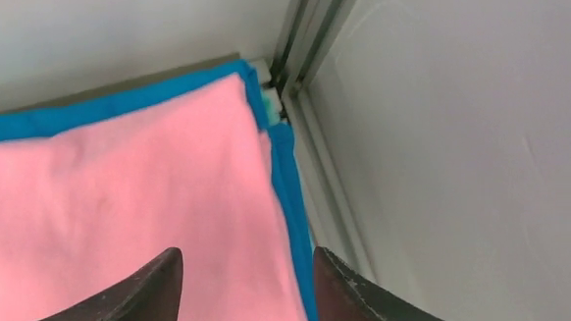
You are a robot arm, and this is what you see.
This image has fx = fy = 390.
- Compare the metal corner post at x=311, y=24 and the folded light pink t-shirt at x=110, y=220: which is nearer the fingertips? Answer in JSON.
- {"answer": "folded light pink t-shirt"}
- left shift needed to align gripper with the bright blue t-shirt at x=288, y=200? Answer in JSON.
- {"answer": false}
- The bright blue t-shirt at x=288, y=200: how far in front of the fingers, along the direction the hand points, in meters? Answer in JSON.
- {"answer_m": 0.078}
